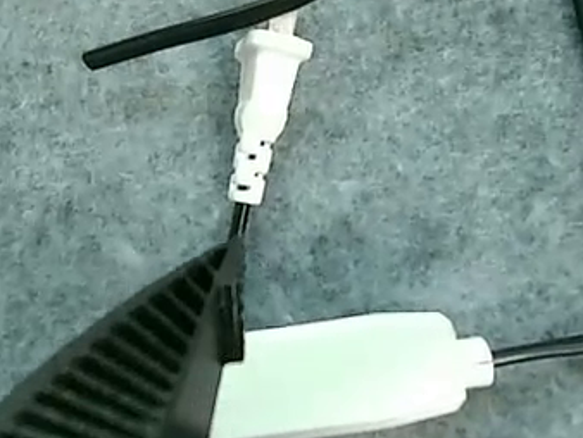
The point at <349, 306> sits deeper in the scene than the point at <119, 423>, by 86 mm.
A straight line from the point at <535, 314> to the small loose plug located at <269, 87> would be 76 mm long.
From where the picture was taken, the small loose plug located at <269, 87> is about 171 mm away.
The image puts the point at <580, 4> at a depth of 177 mm.
